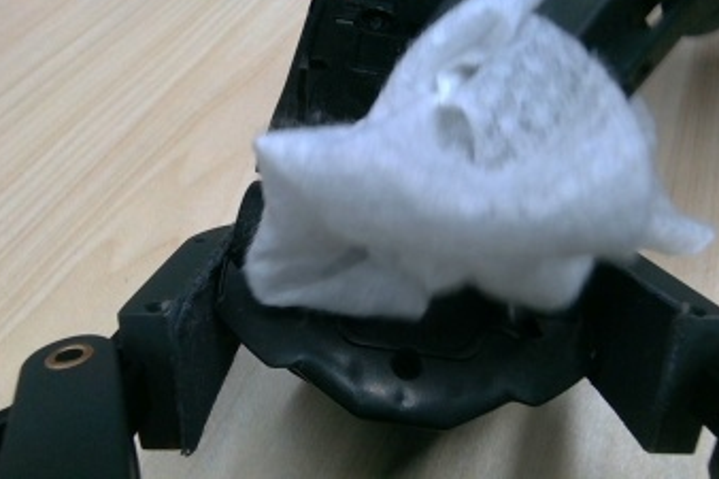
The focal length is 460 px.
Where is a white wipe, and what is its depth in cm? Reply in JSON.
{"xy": [488, 186], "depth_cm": 5.1}
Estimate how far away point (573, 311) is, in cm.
7.8
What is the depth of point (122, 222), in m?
0.157
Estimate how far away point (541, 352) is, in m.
0.074
